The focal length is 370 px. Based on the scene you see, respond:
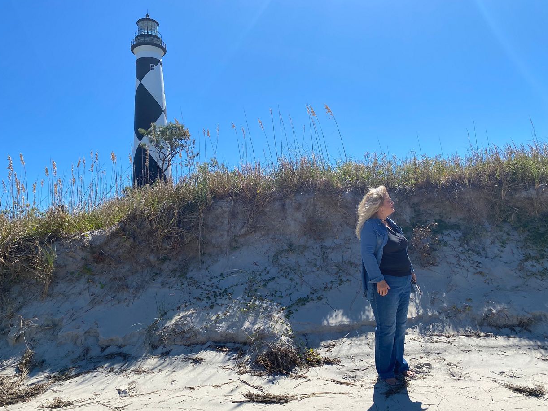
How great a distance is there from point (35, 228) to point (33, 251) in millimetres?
420

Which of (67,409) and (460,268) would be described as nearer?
(67,409)

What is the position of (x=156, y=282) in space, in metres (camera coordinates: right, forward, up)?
(-1.76, 5.58, -1.16)

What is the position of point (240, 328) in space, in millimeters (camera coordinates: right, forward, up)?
(-413, 4550, -1506)

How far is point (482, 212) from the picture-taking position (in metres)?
6.07

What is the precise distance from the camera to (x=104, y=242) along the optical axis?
5866mm

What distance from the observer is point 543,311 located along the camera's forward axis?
4.58 m

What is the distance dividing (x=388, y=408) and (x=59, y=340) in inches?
165

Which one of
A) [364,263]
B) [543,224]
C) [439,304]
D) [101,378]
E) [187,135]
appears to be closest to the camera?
[364,263]

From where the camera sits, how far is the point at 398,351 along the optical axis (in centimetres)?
362

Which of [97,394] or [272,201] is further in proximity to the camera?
[272,201]

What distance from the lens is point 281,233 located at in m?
6.08

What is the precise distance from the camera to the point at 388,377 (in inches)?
136

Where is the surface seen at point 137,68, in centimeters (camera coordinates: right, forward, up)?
(-593, 1601, 593)

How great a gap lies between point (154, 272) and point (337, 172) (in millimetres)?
3497

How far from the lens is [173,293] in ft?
17.5

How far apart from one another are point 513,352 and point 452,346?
0.61 meters

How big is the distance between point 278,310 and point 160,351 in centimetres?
151

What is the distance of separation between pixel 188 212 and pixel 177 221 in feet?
0.77

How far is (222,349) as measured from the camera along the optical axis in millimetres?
4357

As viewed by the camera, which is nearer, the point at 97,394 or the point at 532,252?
the point at 97,394

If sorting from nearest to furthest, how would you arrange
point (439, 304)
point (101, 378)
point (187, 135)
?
point (101, 378), point (439, 304), point (187, 135)

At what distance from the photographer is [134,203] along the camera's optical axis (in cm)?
613
